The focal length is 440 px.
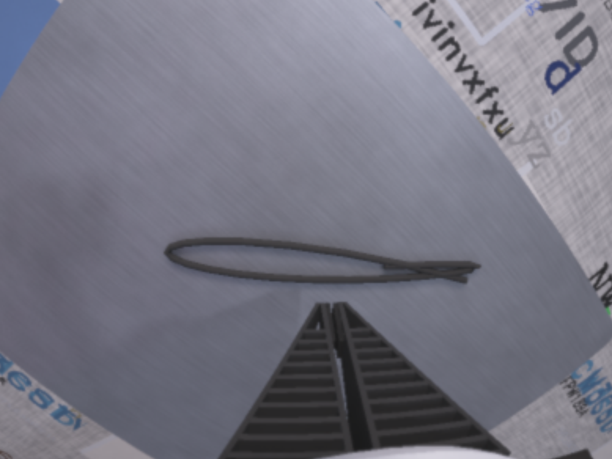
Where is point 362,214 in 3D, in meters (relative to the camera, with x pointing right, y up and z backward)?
(0.023, 0.006, -0.178)

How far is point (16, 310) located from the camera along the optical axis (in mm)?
202

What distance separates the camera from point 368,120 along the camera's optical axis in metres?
0.16

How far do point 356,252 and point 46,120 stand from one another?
5.52 inches

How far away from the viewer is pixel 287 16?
0.467 ft

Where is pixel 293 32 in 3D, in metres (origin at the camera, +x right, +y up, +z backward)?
(-0.004, 0.069, -0.145)

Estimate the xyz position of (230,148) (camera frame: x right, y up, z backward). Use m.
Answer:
(-0.029, 0.031, -0.164)

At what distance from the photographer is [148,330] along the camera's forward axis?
20.5cm

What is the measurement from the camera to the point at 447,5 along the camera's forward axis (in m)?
0.14

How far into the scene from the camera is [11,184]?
16.9 centimetres

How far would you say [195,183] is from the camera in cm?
17.0

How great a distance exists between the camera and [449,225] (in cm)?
18.1

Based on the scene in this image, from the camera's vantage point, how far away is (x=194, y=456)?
10.01 inches
